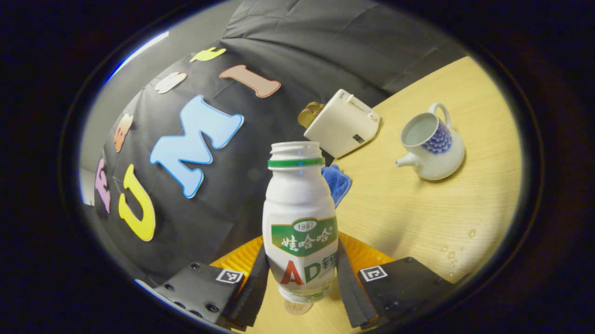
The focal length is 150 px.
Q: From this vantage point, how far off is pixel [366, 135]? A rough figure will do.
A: Estimated at 382 millimeters.
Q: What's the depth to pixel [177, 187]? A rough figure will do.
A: Roughly 410 millimeters.
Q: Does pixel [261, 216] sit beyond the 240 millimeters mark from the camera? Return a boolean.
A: True
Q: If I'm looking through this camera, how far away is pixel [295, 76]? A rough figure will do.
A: Roughly 613 millimeters from the viewpoint.
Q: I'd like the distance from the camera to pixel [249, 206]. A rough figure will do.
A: Around 494 millimeters.
